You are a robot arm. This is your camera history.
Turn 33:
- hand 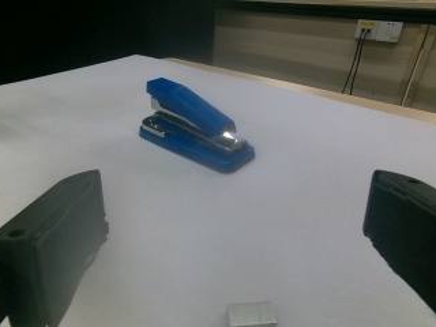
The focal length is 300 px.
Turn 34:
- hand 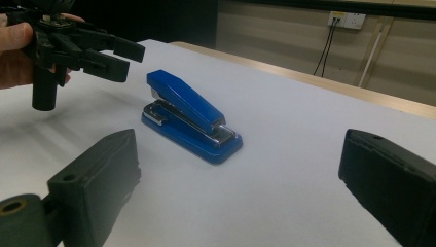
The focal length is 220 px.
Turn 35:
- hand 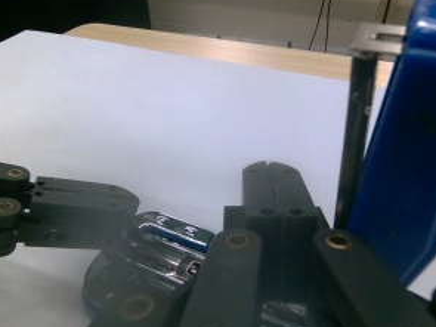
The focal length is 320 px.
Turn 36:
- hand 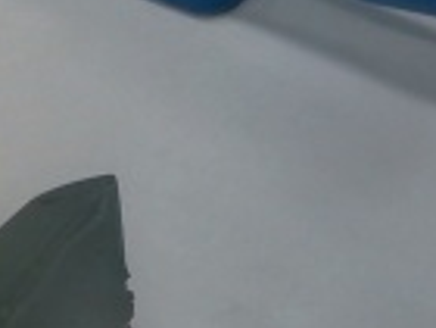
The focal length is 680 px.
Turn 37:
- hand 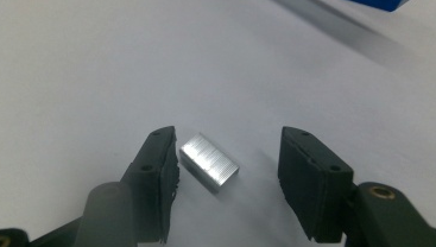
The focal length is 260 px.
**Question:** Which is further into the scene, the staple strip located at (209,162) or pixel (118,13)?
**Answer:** I'd go with pixel (118,13).

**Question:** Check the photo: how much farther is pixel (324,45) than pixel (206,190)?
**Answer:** 5.1 cm more distance.

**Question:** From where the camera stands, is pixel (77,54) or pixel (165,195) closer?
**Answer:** It looks like pixel (165,195) is nearer.

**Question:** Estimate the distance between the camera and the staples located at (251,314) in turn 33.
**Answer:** That's 16.0 cm.

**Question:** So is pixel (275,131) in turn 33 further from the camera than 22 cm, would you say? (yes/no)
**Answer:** yes

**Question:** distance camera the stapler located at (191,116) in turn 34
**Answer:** Looks like 23.8 cm.

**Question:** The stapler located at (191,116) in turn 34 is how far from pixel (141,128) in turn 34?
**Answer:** Somewhere around 7.7 cm.

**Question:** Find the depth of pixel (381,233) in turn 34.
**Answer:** Approximately 16.5 cm.

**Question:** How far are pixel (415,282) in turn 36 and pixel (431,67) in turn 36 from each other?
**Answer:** It's about 6.7 cm.

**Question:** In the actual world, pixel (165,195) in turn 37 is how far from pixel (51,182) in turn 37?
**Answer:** 6.8 cm

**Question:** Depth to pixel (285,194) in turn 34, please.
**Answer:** The depth is 19.3 cm.

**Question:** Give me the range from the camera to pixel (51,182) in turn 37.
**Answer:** That's 10.8 cm.

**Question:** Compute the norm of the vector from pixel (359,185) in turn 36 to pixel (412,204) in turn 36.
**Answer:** Roughly 1.3 cm in a straight line.

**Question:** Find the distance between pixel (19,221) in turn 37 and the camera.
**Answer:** Approximately 9.9 cm.

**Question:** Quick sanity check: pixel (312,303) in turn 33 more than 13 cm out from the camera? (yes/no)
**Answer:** yes

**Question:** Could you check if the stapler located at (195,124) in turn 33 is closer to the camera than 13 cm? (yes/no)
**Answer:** no

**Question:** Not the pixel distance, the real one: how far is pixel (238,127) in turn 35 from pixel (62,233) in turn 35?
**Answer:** They're about 15.1 cm apart.

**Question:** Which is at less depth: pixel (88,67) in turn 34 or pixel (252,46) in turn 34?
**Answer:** Pixel (88,67) in turn 34 is nearer the lens.

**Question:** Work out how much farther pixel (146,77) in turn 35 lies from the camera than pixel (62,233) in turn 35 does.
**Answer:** Roughly 19.0 cm.

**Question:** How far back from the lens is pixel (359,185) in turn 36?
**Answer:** 15.7 cm from the camera.

